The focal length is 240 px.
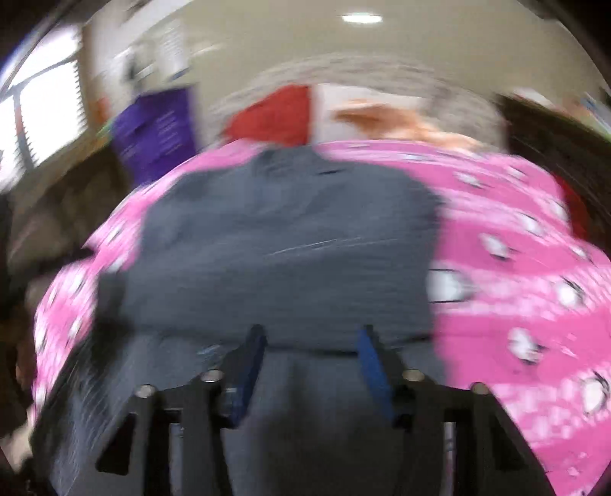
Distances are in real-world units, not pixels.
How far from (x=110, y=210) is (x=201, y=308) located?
2715 millimetres

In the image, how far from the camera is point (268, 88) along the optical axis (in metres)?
0.829

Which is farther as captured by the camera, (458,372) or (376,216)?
(376,216)

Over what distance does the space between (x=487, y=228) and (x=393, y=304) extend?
21.0 cm

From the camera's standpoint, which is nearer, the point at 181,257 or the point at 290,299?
the point at 290,299

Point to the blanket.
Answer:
(527, 274)

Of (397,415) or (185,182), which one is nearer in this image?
(397,415)

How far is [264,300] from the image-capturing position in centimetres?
19.3

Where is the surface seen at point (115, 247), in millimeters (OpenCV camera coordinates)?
(-367, -43, 340)

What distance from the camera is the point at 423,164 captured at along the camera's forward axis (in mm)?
339

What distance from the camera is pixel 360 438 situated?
0.369ft

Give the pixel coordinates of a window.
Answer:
(42, 110)

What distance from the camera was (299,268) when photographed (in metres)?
0.207

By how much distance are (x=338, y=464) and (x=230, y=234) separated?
24.1cm

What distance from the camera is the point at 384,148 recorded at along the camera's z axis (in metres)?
0.400

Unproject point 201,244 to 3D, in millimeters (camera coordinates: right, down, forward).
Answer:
(-122, -30, 253)

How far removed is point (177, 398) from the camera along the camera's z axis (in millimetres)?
65

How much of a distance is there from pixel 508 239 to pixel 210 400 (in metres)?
0.359

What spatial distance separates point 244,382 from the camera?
0.073 metres
